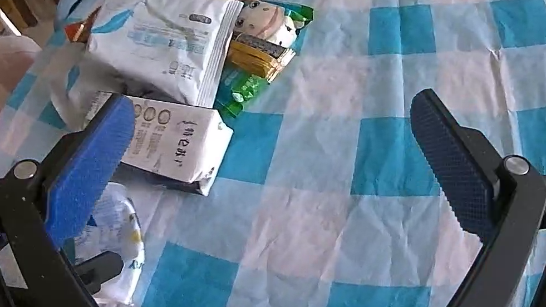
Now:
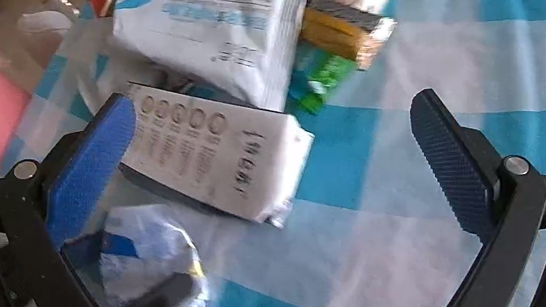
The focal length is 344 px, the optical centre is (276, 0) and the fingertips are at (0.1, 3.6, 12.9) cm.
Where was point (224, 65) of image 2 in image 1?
[172, 77]
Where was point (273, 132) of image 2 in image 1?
[203, 121]
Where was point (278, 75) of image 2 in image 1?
[209, 86]
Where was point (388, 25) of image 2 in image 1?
[290, 53]
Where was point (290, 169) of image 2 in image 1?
[214, 148]
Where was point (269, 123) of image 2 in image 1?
[201, 115]
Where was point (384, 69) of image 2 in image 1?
[289, 87]
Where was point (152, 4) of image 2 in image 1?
[121, 31]
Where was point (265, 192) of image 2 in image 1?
[195, 162]
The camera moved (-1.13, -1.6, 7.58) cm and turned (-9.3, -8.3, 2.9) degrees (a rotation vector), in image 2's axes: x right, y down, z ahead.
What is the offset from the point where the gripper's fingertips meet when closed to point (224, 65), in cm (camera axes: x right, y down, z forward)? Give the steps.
In image 1: (172, 77)
Lens distortion: too large to triangulate
Depth by eye ~ 18.4 cm
Right of the camera = (x - centre x) * depth / focal length = (224 - 276) * 18.4 / 344 = -2.8 cm
Down from the camera = (y - centre y) * depth / focal length = (65 - 0) * 18.4 / 344 = 3.5 cm
From the fingertips = (right, down, depth) - fingertips = (-2.8, 3.5, 18.4) - (0.1, 3.6, 12.9) = (-2.9, -0.1, 5.5) cm
Between the fingers? no
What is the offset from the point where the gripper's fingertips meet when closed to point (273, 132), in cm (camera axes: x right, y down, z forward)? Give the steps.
In image 1: (203, 121)
Lens distortion: small
Corrected for the turn = (203, 121) rotated by (9.3, 8.3, -2.9) degrees = (260, 62)
Parallax in y = 62 - 132 = -70 px
Pixels from centre = 62 - 0 = 62 px
Depth = (focal length * move down - pixels from centre * move ahead) / parallax = (344 * (-1.6) - 62 * 7.58) / (-70) = (-550.4 - 469.96) / (-70) = -1020.36 / (-70) = 14.6 cm
Right of the camera ~ -0.1 cm
Down from the camera ~ 5.9 cm
From the fingertips = (right, down, depth) - fingertips = (-0.1, 5.9, 14.6) - (0.1, 3.6, 12.9) = (-0.2, 2.3, 1.7) cm
Between the fingers? no
